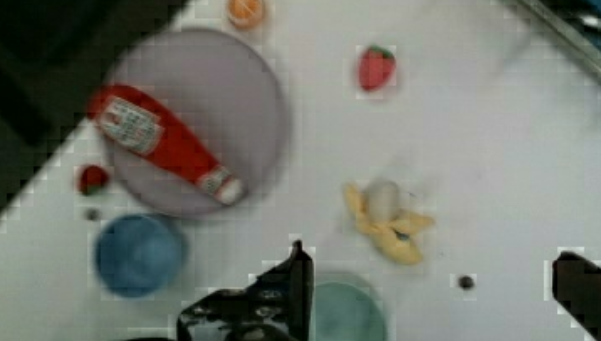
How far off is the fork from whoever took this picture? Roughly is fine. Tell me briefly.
The camera can't see the fork from here.
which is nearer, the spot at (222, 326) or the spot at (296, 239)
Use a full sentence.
Comparing the spot at (222, 326) and the spot at (296, 239), the smaller distance from the camera belongs to the spot at (222, 326).
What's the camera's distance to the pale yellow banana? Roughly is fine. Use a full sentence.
Judging by eye, the pale yellow banana is 608 mm from the camera.
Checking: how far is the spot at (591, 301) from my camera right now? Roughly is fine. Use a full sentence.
From where the picture was taken, the spot at (591, 301) is about 143 mm away.
